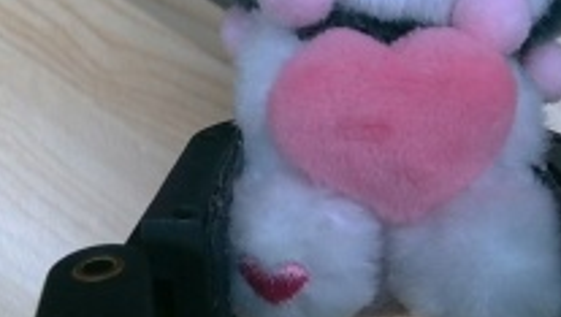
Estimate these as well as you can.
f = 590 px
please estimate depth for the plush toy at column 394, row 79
Roughly 6.3 centimetres
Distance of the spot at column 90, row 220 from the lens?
Roughly 19.0 centimetres
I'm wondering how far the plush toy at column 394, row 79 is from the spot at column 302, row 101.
Roughly 1.0 centimetres
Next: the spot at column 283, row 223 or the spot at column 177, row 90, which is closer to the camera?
The spot at column 283, row 223
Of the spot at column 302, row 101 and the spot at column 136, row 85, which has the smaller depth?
The spot at column 302, row 101
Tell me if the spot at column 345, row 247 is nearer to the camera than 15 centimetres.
Yes
